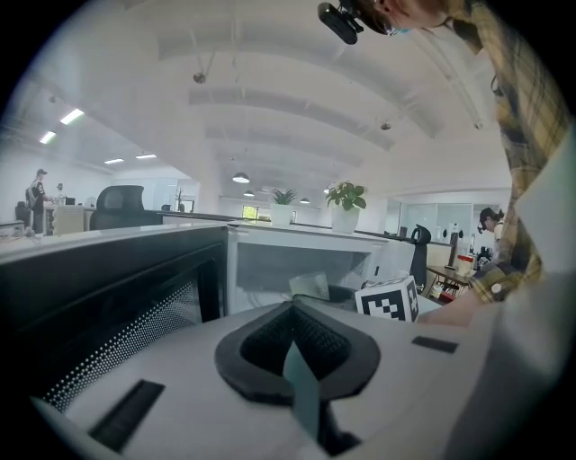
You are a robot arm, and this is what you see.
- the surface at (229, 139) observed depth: 333.4 cm
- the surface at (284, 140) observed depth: 338.5 cm
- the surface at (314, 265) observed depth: 53.4 cm
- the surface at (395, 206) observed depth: 396.0 cm
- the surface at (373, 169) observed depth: 367.9 cm
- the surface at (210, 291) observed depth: 16.5 cm
